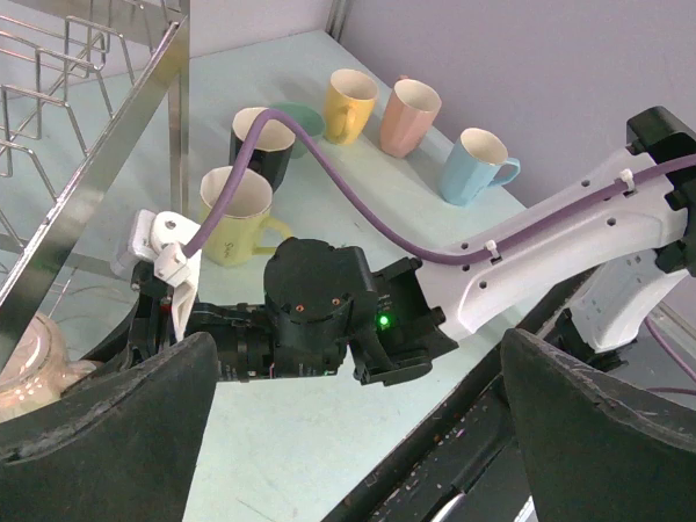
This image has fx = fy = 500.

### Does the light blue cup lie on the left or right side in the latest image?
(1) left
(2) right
(2) right

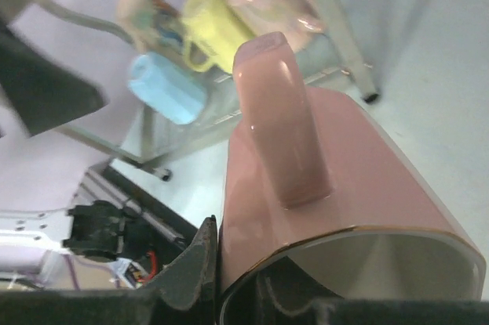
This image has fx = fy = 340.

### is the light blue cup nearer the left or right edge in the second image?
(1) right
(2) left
(2) left

